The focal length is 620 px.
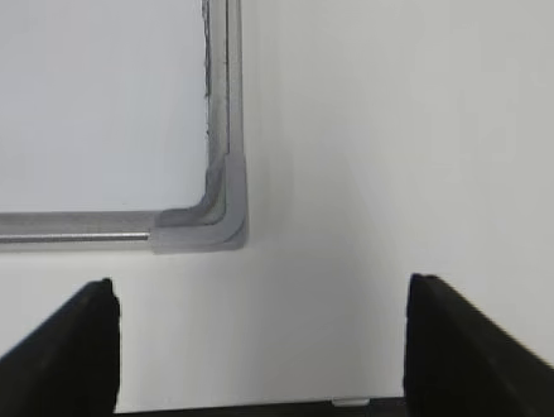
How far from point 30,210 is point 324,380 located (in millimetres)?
165

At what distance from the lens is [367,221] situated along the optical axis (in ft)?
1.04

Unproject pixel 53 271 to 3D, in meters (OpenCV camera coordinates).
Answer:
(-0.109, 0.030, 0.303)

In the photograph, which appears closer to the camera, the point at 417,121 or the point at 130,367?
the point at 130,367

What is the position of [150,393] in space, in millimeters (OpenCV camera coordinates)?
(-58, 85, 287)

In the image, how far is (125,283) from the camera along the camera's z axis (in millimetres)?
303

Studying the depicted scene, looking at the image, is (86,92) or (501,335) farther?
(86,92)

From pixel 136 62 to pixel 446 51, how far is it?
173 mm

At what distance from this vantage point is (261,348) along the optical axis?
0.970 feet

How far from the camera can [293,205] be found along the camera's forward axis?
1.047 ft

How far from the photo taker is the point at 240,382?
0.953 ft

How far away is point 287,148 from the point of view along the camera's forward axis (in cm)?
32.9

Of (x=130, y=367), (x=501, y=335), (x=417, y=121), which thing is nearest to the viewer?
(x=501, y=335)

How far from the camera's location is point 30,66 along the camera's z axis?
332mm

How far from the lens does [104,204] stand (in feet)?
1.01

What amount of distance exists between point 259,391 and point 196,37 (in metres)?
0.19

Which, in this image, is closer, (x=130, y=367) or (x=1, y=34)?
(x=130, y=367)

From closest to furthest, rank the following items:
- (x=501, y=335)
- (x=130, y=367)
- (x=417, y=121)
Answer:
(x=501, y=335), (x=130, y=367), (x=417, y=121)

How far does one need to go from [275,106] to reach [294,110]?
0.035 feet

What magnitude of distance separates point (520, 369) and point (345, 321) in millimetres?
217

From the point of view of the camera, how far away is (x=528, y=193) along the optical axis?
0.33m

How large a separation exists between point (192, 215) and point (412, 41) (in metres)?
0.16

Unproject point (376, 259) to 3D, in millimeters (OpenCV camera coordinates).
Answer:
(50, 25, 311)
